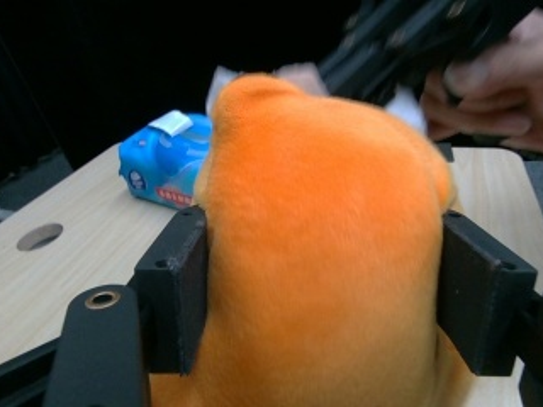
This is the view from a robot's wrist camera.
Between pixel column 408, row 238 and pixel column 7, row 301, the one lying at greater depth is pixel column 7, row 301.
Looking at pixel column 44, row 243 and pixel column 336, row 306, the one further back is pixel column 44, row 243.
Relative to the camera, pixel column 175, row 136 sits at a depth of 415 mm.
